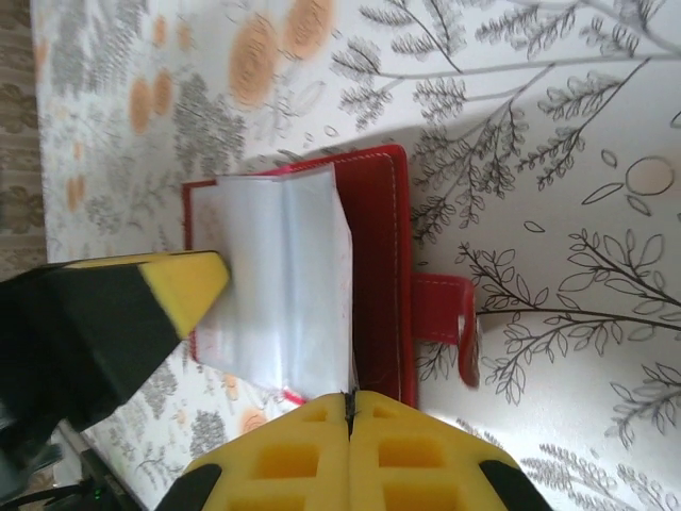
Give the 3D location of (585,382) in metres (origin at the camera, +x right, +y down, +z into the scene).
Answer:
(0.062, 0.033, 0.105)

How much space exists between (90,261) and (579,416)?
191 mm

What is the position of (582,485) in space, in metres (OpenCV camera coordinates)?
(0.062, 0.060, 0.107)

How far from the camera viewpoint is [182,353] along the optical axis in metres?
0.274

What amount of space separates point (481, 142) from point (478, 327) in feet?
0.180

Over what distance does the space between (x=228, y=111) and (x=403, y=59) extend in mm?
113

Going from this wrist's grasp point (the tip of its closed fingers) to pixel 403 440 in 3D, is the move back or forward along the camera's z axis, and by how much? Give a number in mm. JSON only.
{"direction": "back", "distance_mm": 22}

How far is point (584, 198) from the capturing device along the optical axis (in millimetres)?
103

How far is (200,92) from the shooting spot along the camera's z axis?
9.32 inches

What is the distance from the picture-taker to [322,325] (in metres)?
0.157

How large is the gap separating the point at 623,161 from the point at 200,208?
0.185 m

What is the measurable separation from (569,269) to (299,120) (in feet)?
0.398

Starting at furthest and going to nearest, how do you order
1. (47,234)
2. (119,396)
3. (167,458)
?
(47,234) > (167,458) > (119,396)

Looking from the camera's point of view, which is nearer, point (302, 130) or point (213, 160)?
point (302, 130)

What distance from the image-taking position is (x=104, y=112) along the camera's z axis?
0.357 meters

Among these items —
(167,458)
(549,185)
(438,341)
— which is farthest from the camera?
(167,458)

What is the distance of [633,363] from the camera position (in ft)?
0.320

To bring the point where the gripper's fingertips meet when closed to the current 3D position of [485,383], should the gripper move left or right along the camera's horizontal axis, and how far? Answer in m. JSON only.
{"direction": "right", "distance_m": 0.042}

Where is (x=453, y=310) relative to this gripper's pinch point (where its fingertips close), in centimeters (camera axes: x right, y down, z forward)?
(3.2, -1.9, 3.3)

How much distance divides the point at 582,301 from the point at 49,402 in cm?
18.8

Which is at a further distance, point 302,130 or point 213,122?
point 213,122

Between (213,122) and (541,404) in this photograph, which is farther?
(213,122)

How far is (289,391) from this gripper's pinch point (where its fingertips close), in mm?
95

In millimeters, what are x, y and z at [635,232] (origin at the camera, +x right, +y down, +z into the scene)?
(68, -5, 96)

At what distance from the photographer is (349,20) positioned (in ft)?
0.505

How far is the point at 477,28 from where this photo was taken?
120mm

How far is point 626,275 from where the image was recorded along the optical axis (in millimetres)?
98
